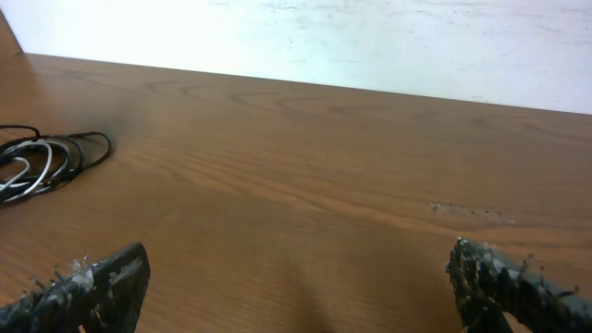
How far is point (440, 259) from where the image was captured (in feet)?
0.869

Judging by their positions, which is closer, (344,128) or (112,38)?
(344,128)

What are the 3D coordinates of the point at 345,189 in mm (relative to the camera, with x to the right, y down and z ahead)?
(60, 27, 344)

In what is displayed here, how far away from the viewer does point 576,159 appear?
38.4cm

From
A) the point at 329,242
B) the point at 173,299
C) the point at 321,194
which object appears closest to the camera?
the point at 173,299

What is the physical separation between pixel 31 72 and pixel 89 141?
0.446m

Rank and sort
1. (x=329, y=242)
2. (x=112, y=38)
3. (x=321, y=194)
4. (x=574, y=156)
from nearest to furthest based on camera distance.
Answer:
(x=329, y=242), (x=321, y=194), (x=574, y=156), (x=112, y=38)

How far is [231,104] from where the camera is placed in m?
0.534

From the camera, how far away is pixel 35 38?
796 millimetres

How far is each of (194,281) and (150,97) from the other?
1.411 feet

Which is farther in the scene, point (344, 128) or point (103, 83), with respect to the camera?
point (103, 83)

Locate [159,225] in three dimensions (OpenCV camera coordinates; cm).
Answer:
(-13.6, 6.1, 30.3)

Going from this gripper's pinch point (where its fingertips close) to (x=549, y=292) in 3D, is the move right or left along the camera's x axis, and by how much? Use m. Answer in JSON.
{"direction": "right", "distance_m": 0.055}

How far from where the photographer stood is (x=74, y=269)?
26.2 cm

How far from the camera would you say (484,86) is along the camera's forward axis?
51.1 centimetres

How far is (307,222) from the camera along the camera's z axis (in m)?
0.304

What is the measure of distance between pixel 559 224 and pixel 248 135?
1.239 feet

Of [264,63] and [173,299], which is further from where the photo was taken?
[264,63]

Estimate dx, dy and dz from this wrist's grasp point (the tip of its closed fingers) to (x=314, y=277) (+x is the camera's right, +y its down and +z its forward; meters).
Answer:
(0.018, 0.060, 0.158)

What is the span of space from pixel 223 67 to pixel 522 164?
56.4cm

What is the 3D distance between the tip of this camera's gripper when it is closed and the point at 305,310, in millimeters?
156

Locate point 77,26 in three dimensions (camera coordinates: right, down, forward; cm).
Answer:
(-52.8, -34.0, 72.7)

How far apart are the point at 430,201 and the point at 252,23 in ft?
1.521

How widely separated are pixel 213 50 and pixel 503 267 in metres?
0.664

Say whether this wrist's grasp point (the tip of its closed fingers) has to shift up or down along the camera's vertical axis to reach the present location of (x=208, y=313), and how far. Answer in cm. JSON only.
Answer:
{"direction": "down", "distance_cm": 7.9}

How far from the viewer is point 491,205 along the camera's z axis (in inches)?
12.52

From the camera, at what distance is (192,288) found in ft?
0.811
